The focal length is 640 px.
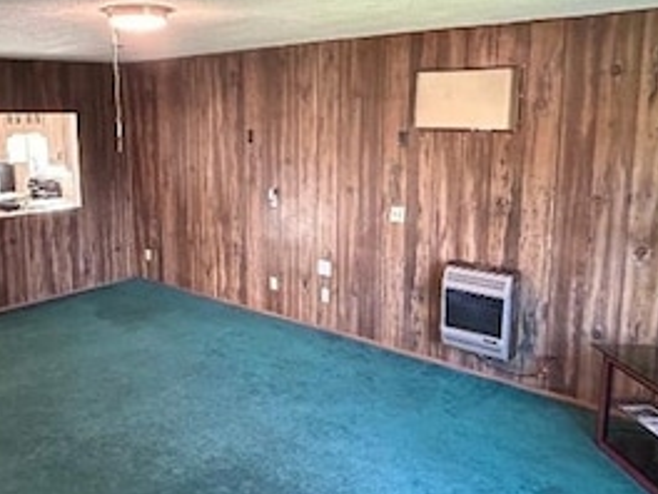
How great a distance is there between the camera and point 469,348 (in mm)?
4793

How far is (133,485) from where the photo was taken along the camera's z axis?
130 inches

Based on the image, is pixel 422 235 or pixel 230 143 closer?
pixel 422 235

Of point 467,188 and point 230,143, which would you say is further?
point 230,143

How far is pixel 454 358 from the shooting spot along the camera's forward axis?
16.7 feet

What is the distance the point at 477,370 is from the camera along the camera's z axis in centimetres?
497

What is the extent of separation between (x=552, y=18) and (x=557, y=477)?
272cm

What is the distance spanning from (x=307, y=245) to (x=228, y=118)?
4.85 ft

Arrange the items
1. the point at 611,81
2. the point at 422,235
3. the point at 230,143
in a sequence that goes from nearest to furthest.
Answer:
the point at 611,81, the point at 422,235, the point at 230,143

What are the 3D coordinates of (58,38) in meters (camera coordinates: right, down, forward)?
(-1.94, -1.49, 4.22)

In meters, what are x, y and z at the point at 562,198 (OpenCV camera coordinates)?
(1.44, -0.33, 4.49)

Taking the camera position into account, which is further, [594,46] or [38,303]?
[38,303]

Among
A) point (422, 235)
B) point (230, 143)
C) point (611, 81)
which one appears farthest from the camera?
point (230, 143)

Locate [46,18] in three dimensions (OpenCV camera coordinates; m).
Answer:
(-1.59, -1.27, 3.28)

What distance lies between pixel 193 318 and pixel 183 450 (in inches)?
95.8

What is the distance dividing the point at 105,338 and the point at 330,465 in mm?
2677

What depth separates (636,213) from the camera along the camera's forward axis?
168 inches

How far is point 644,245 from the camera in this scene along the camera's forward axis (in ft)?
14.0

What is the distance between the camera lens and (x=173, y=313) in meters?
6.13

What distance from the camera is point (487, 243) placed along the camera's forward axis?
483cm

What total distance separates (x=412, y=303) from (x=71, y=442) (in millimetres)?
2749

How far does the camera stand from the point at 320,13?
371 centimetres

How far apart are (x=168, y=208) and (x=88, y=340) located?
1969mm
